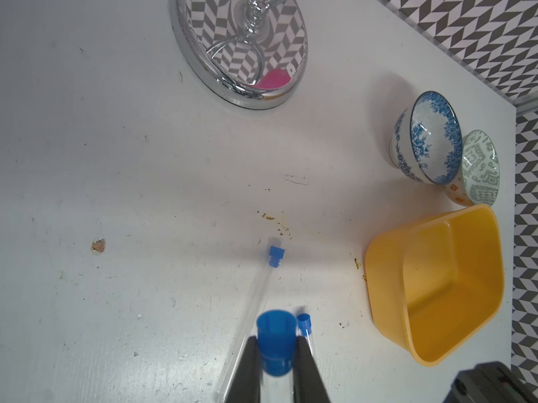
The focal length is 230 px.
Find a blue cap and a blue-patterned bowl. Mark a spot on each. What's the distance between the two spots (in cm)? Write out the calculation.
Blue cap: at (276, 322), depth ≈ 8.8 cm
Blue-patterned bowl: at (426, 147), depth ≈ 36.6 cm
Offset in the image plane ≈ 29.7 cm
Depth offset = 36.6 - 8.8 = 27.8 cm
Total distance = sqrt(offset in the image plane^2 + depth offset^2) = sqrt(29.7^2 + 27.8^2) = 40.7 cm
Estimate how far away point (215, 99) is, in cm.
24.4
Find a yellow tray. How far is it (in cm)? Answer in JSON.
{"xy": [433, 262], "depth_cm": 39.0}
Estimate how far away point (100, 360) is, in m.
0.191
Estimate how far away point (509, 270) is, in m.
0.547
